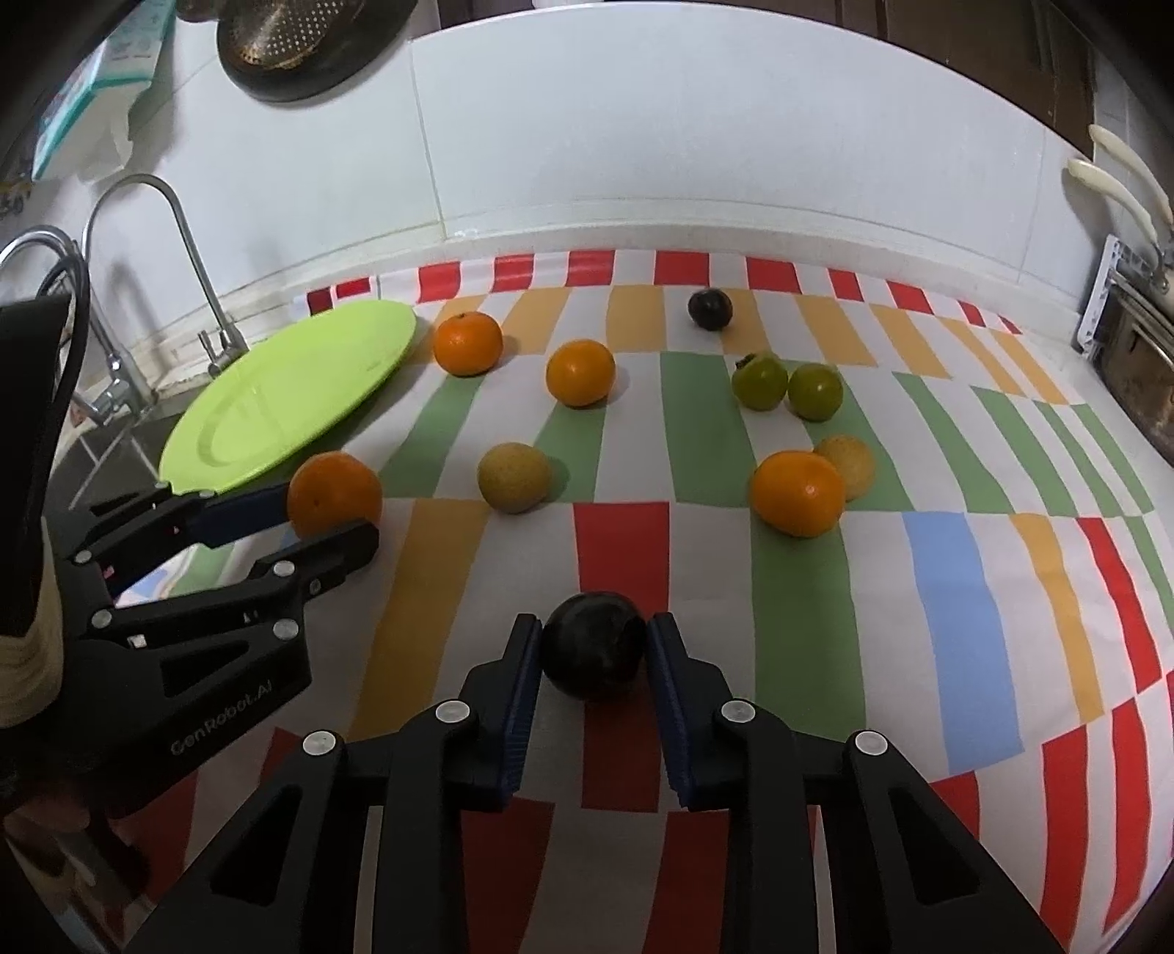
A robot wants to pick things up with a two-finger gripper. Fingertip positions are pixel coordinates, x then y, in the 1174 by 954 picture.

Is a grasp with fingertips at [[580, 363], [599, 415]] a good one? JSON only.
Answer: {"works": true}

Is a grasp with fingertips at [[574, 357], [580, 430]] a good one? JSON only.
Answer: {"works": true}

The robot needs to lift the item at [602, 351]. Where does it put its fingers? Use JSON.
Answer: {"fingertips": [[513, 409], [646, 368]]}

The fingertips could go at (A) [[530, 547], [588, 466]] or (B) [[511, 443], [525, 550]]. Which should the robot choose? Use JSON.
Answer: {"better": "B", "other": "slips"}

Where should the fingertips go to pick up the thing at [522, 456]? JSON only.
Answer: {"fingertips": [[497, 534], [555, 456]]}

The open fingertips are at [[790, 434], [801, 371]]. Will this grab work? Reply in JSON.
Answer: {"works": true}

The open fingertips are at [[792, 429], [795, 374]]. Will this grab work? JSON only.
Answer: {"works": true}

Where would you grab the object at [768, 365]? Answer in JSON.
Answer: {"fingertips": [[700, 383], [865, 410]]}

